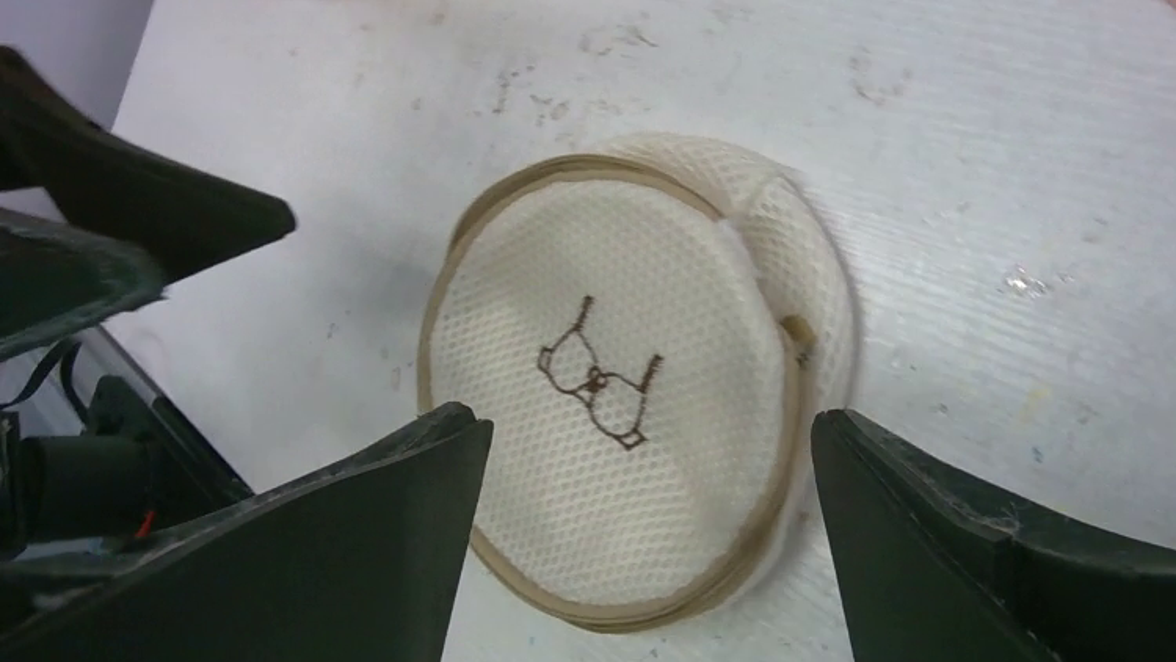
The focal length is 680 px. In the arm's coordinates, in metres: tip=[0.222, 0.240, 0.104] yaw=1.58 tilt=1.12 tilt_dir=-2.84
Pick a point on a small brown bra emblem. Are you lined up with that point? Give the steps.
Small brown bra emblem: pixel (612, 397)
Spot straight below the gripper: (767, 426)
Gap right in the image ~ -0.062 m
Gap up in the image ~ 0.013 m
Image right, in the arm's axes = (cos(yaw), sin(yaw)) = (cos(1.58), sin(1.58)) = (-0.009, 1.000)
Image up, in the arm's axes = (-sin(yaw), cos(yaw)) = (-1.000, -0.009)
Move = gap right * image right + gap up * image up = -0.062 * (-0.009, 1.000) + 0.013 * (-1.000, -0.009) = (-0.012, -0.062) m
New position = tip + move = (0.222, 0.240) + (-0.012, -0.062) = (0.210, 0.178) m
Length of the move = sqrt((-0.012)**2 + (-0.062)**2) = 0.063 m
Lined up (within 0.02 m)? 0.063 >= 0.02, so no
